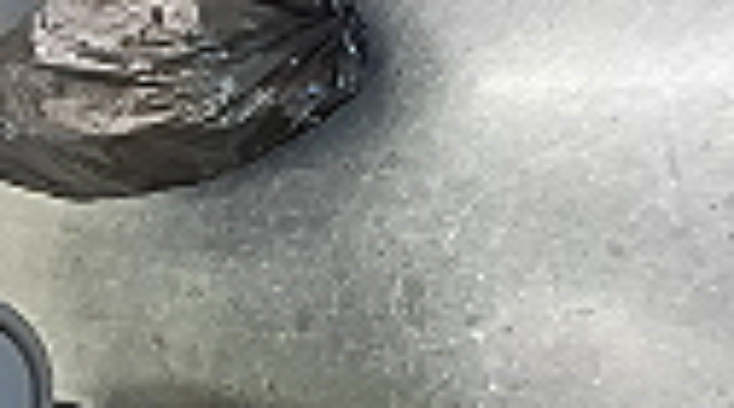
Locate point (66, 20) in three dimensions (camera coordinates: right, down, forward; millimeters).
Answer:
(-193, -118, 344)

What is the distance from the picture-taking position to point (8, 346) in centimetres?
33.4

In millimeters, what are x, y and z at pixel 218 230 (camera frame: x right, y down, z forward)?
(-164, 29, 585)

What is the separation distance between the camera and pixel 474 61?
1.414ft

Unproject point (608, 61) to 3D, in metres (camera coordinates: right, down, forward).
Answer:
(0.171, -0.101, 0.374)

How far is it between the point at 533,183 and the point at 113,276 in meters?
0.562

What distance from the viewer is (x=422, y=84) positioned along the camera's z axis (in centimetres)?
45.6

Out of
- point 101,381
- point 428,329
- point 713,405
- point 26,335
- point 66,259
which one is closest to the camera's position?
point 713,405

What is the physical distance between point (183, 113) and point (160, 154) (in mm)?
55

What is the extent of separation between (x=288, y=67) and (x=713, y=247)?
0.298 metres

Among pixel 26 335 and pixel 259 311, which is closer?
pixel 26 335

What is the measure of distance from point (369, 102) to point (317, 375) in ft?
0.847

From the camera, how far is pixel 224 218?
58.2cm

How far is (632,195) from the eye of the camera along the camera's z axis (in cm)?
35.4

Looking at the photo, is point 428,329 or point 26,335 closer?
point 26,335

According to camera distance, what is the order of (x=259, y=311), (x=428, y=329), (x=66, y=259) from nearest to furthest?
(x=428, y=329)
(x=259, y=311)
(x=66, y=259)

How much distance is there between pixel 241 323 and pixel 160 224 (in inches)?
7.39

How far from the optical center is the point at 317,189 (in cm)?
50.8

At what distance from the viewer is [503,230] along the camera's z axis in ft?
1.316

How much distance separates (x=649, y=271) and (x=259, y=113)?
28.2 centimetres

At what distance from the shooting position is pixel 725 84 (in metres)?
0.332

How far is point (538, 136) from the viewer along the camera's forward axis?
0.395 metres

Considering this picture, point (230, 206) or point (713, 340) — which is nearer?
point (713, 340)
